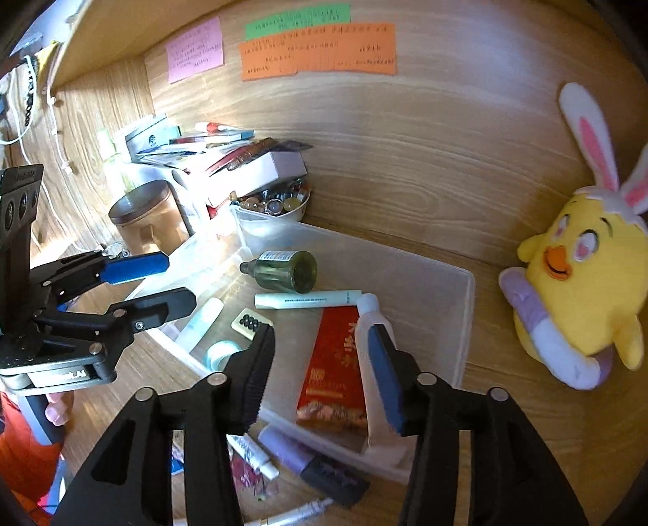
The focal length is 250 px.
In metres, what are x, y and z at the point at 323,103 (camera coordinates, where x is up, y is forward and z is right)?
(0.193, 0.260, 0.000)

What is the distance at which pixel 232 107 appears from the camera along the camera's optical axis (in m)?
0.310

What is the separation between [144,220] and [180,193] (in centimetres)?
6.3

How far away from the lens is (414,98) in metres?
0.213

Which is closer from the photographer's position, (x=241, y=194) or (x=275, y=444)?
(x=275, y=444)

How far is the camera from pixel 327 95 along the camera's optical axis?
251 mm

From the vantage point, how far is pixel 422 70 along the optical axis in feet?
0.615

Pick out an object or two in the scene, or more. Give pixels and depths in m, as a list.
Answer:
- red packet (334, 365): 0.190 m

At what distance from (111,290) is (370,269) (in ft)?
1.226

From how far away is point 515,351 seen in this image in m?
0.194

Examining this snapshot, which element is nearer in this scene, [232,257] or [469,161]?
[469,161]

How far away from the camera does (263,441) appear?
0.147 m

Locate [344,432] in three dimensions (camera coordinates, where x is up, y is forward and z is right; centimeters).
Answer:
(-11.8, 14.7, 1.4)

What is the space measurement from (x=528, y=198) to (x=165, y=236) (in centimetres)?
43.0

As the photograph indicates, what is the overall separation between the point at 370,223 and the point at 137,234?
0.302 metres

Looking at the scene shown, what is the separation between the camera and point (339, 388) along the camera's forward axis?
0.168 m

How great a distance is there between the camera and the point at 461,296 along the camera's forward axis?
18.3 cm
